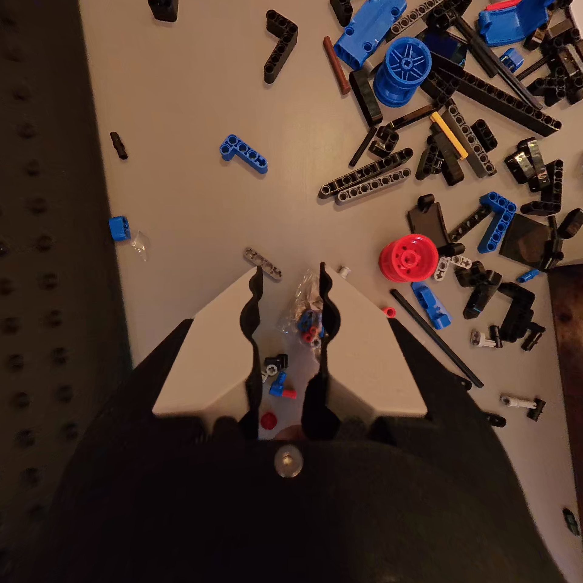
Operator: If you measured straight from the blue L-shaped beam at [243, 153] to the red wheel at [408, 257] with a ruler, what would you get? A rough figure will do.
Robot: 130 millimeters
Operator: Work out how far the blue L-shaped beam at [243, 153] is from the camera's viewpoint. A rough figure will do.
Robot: 160 millimeters
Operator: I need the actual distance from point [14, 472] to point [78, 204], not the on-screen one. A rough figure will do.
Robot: 154 millimeters
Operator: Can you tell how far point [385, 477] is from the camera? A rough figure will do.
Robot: 47 millimeters
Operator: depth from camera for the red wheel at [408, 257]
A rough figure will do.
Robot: 166 millimeters
